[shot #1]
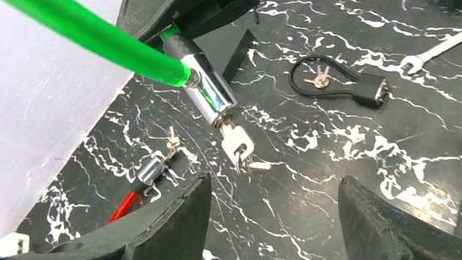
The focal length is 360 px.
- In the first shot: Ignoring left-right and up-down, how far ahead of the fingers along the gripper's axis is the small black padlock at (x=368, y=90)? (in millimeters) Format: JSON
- {"result_mm": 229}
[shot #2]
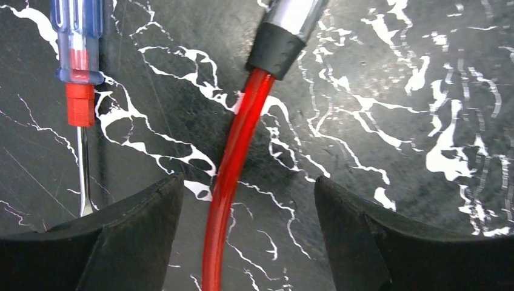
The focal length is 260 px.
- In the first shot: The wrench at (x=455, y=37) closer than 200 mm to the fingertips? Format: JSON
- {"result": false}
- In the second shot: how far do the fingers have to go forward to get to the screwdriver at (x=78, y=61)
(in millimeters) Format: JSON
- {"result_mm": 30}
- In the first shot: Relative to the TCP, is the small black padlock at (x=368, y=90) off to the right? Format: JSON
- {"result": true}
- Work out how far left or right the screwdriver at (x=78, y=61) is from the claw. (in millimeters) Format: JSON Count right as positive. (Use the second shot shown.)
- {"right_mm": -81}
